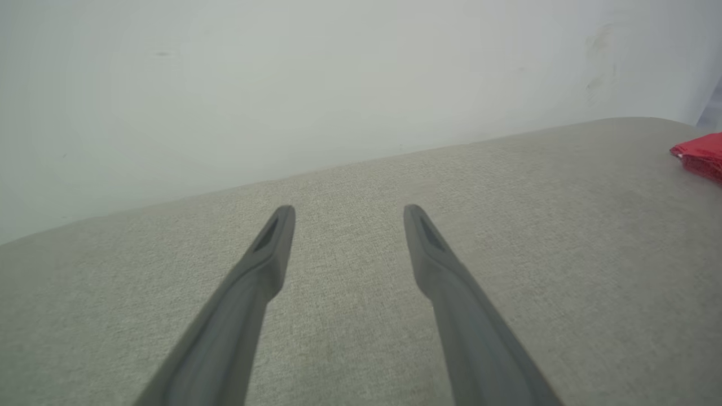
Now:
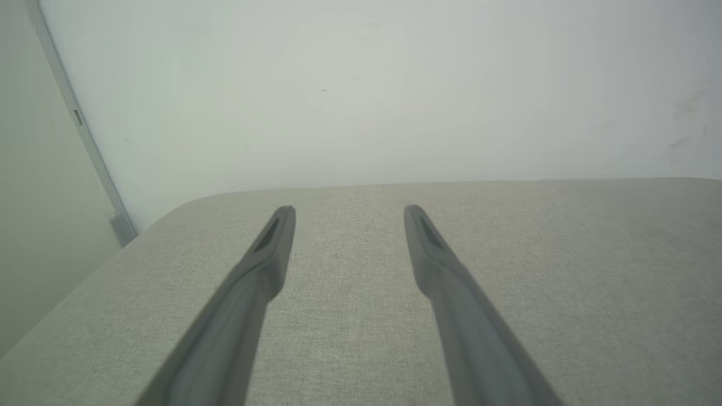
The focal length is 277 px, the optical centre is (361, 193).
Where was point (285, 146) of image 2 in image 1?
[125, 146]
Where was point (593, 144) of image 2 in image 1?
[513, 95]
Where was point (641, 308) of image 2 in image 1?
[665, 346]
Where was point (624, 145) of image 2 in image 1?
[543, 93]
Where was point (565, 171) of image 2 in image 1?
[488, 130]
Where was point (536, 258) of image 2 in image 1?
[493, 282]
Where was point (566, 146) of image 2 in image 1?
[486, 101]
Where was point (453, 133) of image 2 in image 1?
[359, 99]
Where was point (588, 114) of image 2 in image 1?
[506, 60]
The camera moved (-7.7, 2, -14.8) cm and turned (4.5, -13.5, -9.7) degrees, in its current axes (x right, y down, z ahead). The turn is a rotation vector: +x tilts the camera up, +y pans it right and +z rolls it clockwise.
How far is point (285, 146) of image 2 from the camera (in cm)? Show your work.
Match in image 1: (125, 146)
Lens distortion: too large to triangulate
Estimated depth: about 68.3 cm
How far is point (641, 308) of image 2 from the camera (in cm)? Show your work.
Match in image 1: (665, 346)
Lens distortion: too large to triangulate
Estimated depth: about 24.1 cm
